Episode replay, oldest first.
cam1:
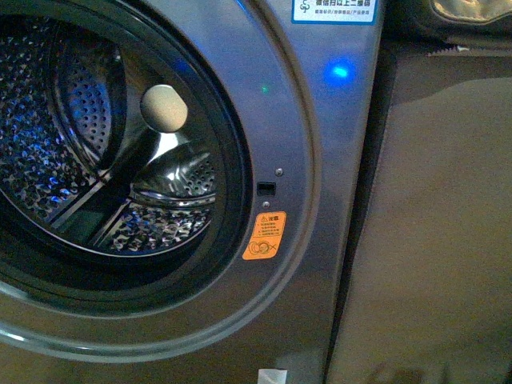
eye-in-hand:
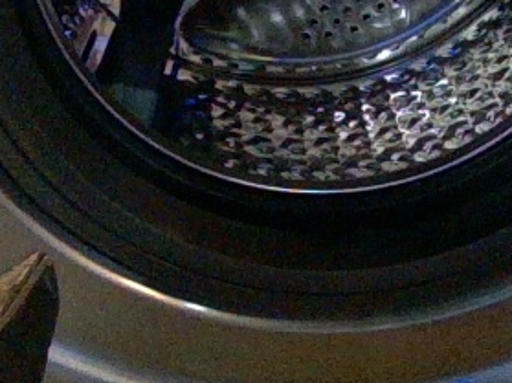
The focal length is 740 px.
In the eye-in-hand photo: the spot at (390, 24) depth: 71.3 centimeters
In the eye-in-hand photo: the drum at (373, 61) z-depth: 62.6 centimeters
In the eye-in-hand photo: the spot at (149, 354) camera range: 41.5 centimeters
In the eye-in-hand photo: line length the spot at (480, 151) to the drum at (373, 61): 21.0 centimeters
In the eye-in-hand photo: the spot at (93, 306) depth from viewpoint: 39.3 centimeters
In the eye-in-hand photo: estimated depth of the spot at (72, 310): 39.3 centimeters
